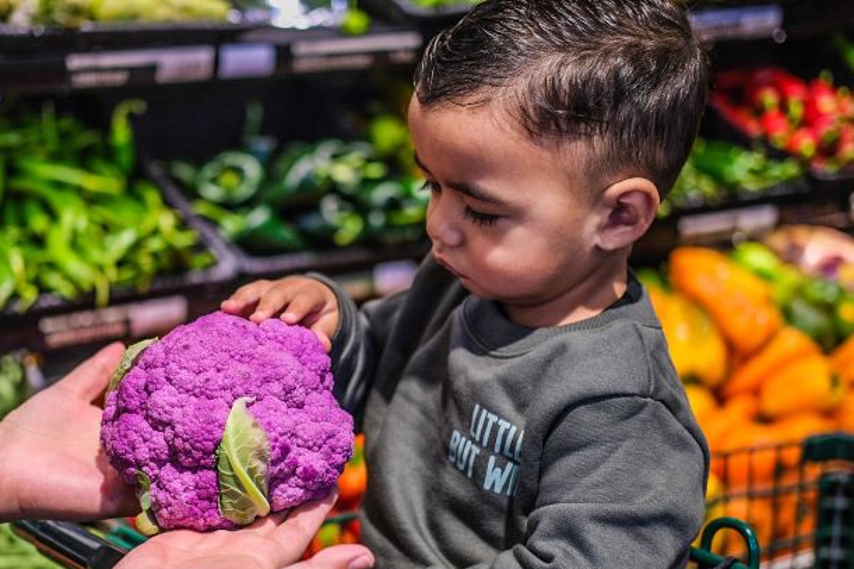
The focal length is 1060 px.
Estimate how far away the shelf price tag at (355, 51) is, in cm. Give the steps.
Edge pixels: (291, 58), (421, 45)
Actual span ≈ 33.3 cm
Apparent span = √((421 - 291)² + (58 - 45)²) = 131 px
Distance = focal length × actual span / apparent span = 1060 × 33.3 / 131 = 269.5 cm
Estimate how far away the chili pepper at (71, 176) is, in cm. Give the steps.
Edge pixels: (18, 164), (124, 189)
Actual span ≈ 29.5 cm
Apparent span = √((124 - 18)² + (189 - 164)²) = 109 px
Distance = focal length × actual span / apparent span = 1060 × 29.5 / 109 = 286.9 cm
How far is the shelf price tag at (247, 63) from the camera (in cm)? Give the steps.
Edge pixels: (218, 61), (276, 60)
Actual span ≈ 14.0 cm
Apparent span = √((276 - 218)² + (61 - 60)²) = 58 px
Distance = focal length × actual span / apparent span = 1060 × 14.0 / 58 = 255.9 cm
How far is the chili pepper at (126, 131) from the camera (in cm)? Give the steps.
Edge pixels: (140, 99), (125, 174)
Actual span ≈ 21.3 cm
Apparent span = √((140 - 125)² + (174 - 99)²) = 76 px
Distance = focal length × actual span / apparent span = 1060 × 21.3 / 76 = 297.1 cm
